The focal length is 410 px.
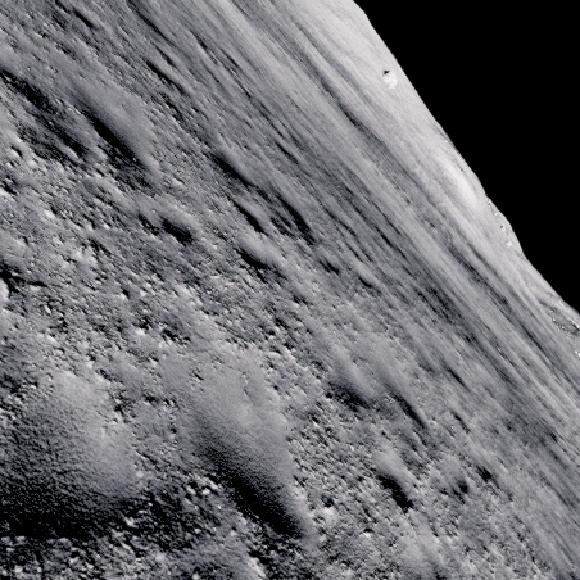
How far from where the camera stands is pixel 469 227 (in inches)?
2687

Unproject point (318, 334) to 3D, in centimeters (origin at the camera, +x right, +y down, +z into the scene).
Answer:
(38, 61, 588)

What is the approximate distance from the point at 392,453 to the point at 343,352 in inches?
57.4

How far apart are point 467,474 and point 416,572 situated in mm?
3218

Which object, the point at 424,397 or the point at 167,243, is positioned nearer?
the point at 167,243

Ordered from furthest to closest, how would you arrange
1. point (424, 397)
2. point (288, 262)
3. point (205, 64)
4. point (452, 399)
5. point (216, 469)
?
point (205, 64), point (452, 399), point (424, 397), point (288, 262), point (216, 469)

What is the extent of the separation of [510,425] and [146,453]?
1144cm

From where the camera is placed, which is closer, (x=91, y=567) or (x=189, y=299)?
(x=91, y=567)

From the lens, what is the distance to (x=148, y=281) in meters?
3.71

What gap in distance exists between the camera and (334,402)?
512 cm

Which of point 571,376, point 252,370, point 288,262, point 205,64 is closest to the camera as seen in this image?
point 252,370

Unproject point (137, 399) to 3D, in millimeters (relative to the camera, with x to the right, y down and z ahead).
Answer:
(-1109, 791, 2917)

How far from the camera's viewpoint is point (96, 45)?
18.6 feet

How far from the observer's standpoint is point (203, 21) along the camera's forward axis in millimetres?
12269

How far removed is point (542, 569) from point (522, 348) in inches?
836

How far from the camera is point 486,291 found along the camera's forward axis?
3079cm

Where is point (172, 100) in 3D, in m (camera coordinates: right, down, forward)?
(-2.00, -3.21, 6.69)

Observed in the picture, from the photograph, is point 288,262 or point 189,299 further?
point 288,262

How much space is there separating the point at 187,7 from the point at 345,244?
349 inches

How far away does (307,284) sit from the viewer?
6.61 m

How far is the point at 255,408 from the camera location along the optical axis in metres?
3.90

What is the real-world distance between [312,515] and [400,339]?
18.1 feet

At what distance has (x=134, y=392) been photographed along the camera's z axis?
2926 millimetres
